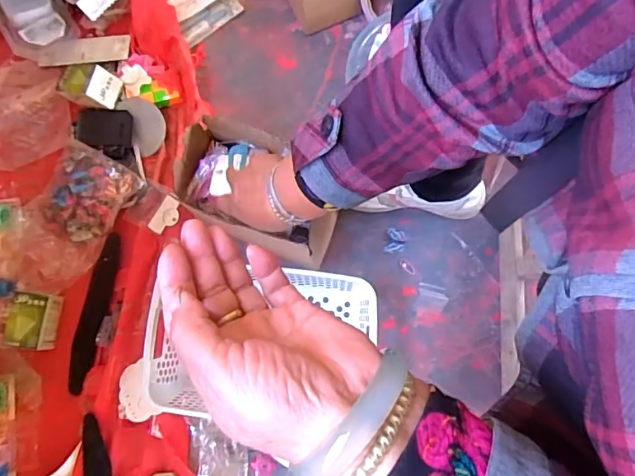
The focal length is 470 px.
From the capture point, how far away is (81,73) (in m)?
0.73

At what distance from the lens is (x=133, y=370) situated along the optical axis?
2.282 feet

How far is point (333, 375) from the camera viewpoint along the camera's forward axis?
0.21 metres

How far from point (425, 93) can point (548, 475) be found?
0.22m

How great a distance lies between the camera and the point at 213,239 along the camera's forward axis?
10.47 inches

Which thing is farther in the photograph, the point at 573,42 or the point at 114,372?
the point at 114,372

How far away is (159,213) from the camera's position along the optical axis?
2.380ft

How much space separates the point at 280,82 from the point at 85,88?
0.992 ft

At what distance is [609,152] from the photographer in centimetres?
22.5

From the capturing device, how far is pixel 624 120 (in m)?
0.21

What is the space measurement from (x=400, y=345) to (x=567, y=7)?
0.56m

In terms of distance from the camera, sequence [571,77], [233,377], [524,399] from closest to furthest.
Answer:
[233,377] < [571,77] < [524,399]

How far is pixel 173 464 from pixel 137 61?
0.63 metres

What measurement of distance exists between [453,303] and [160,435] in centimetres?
46.8

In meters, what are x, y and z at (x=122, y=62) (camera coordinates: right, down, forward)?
(-0.326, -0.294, 0.794)

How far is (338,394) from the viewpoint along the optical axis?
20.0 centimetres

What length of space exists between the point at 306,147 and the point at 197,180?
0.956 ft

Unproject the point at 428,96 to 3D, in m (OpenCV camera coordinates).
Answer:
(0.070, -0.089, 0.295)

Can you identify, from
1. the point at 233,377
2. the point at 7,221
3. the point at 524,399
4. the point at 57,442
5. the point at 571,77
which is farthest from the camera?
the point at 7,221

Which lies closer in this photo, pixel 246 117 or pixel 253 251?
pixel 253 251

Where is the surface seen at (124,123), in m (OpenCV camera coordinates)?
(-0.307, -0.183, 0.756)

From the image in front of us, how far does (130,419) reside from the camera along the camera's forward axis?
26.79 inches
